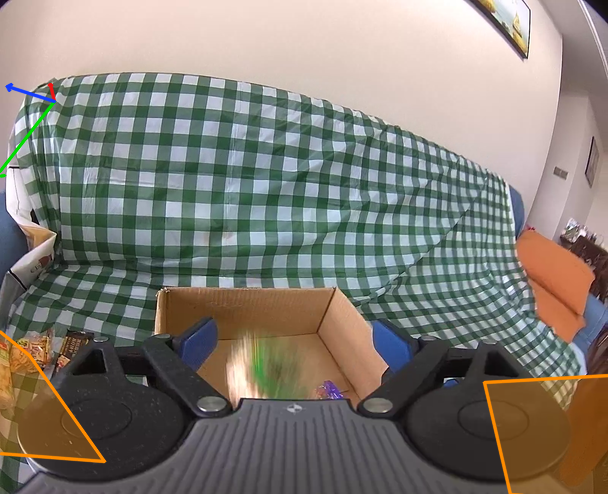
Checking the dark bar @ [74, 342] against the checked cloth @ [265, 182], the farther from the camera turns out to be the checked cloth.
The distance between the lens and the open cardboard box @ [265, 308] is 429 mm.
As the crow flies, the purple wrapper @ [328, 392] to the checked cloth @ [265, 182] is 436 mm.
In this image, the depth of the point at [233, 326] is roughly 425 mm.
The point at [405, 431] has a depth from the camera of 51 mm.
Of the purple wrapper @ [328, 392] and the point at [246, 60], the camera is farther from the point at [246, 60].
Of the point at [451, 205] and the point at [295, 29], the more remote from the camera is the point at [451, 205].
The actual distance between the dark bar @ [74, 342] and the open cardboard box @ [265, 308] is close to 323 mm.
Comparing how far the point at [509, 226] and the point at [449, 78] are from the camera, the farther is the point at [509, 226].
